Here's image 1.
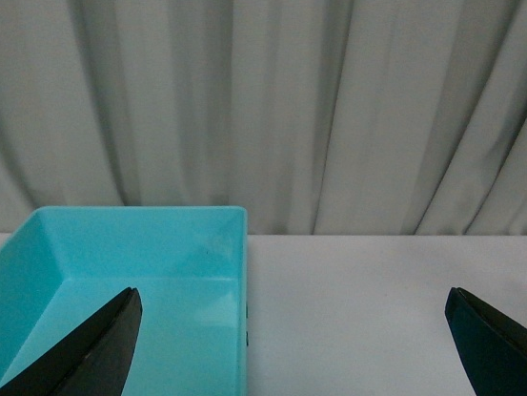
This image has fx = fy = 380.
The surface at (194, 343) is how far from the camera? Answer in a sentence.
Its depth is about 0.389 m.
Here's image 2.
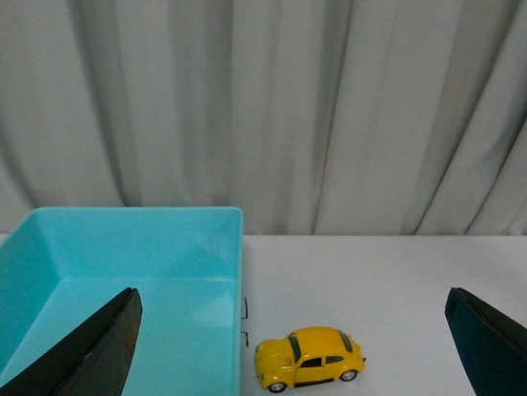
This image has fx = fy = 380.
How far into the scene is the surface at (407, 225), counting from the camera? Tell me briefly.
Roughly 0.576 m from the viewpoint.
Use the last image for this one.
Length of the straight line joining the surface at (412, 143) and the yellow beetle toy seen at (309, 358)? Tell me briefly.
0.295 m or so.
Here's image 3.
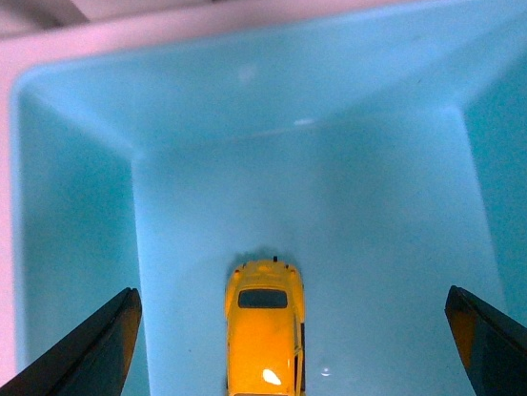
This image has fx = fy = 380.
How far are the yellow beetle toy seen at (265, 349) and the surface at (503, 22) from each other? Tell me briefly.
0.184 m
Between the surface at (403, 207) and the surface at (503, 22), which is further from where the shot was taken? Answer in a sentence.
That's the surface at (403, 207).
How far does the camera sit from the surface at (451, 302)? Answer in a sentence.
The depth is 0.101 m.
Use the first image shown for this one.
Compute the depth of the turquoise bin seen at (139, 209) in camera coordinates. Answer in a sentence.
I'd estimate 0.429 m.
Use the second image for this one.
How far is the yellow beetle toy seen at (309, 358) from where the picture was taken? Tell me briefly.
Approximately 0.340 m.
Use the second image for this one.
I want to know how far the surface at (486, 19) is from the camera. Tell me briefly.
0.431 m, roughly.
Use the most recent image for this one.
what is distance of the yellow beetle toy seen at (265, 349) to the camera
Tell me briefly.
Somewhere near 0.189 m.
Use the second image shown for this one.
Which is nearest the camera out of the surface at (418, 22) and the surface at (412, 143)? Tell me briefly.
the surface at (418, 22)
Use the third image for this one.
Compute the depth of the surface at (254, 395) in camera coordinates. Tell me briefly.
Roughly 0.188 m.
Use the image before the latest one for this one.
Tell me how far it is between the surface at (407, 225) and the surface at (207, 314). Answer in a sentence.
It comes to 0.332 m.
